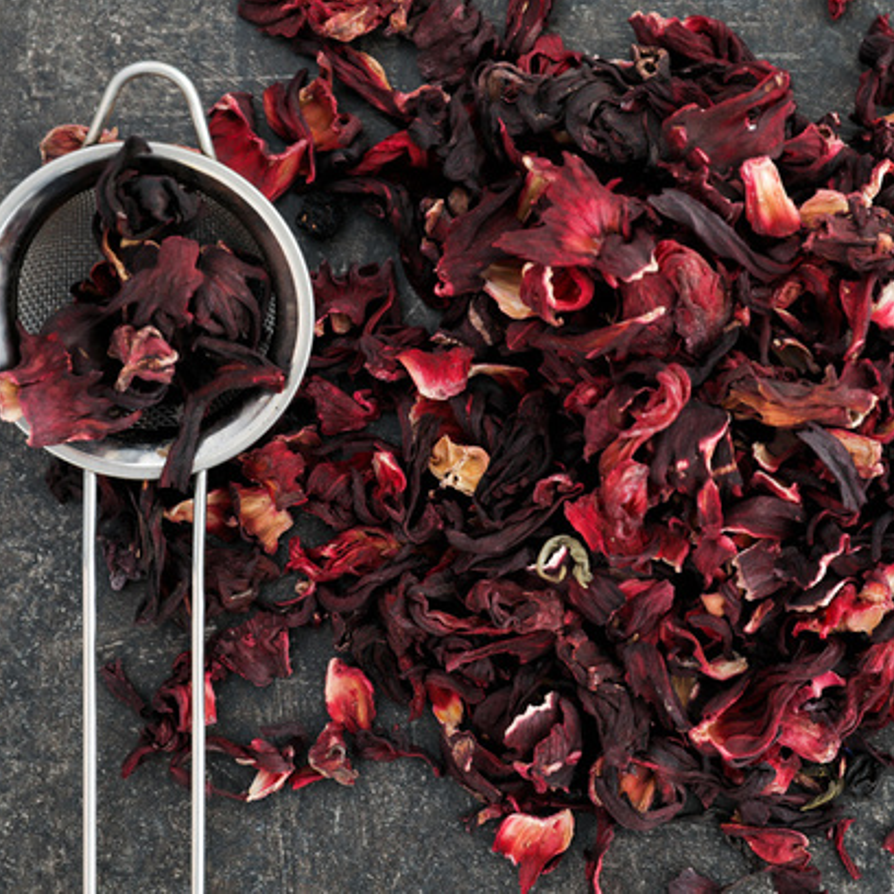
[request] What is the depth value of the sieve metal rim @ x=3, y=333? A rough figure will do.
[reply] 9 in
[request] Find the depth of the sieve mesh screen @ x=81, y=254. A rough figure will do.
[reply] 9 in
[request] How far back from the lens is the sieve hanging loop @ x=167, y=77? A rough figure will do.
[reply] 10 in
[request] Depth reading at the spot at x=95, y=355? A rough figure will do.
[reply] 9 in
